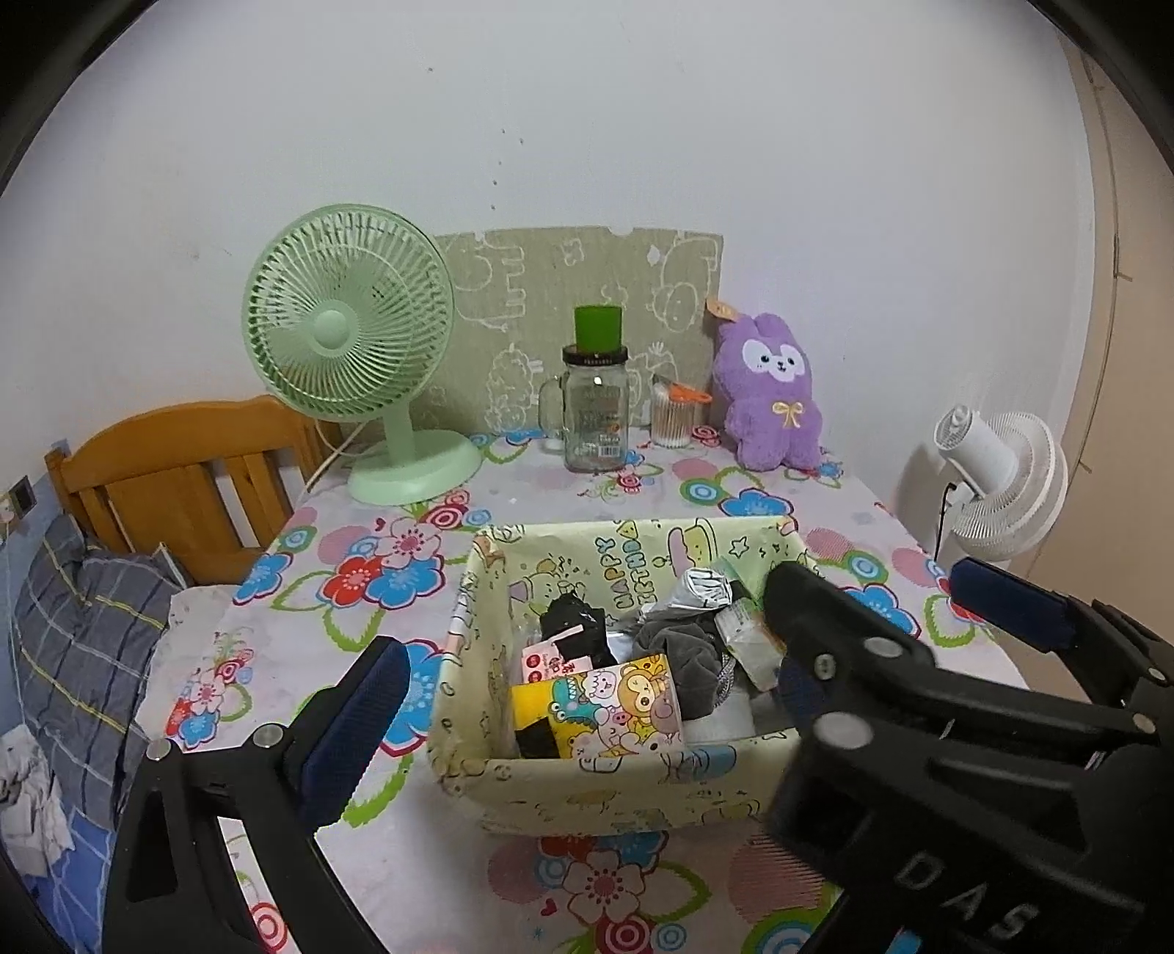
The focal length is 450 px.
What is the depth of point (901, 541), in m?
0.409
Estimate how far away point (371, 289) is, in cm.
31.9
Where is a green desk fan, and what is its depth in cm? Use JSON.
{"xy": [348, 299], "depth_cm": 31.6}
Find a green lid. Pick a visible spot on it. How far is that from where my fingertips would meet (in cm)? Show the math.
Where the fingertips would meet: at (590, 630), depth ≈ 13.1 cm
Green lid: at (596, 323), depth ≈ 44.8 cm
Forward = object depth - fingertip depth = 44.8 - 13.1 = 31.7 cm
Right of the fingertips ≈ 0.6 cm
Down from the fingertips ≈ -23.5 cm
Straight-line distance = sqrt(forward^2 + right^2 + down^2) = sqrt(31.7^2 + 0.6^2 + (-23.5)^2) = 39.5 cm
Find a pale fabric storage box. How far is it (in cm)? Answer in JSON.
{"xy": [617, 564], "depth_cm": 27.7}
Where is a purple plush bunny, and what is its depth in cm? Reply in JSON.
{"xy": [760, 365], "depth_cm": 52.0}
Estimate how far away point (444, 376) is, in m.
0.593
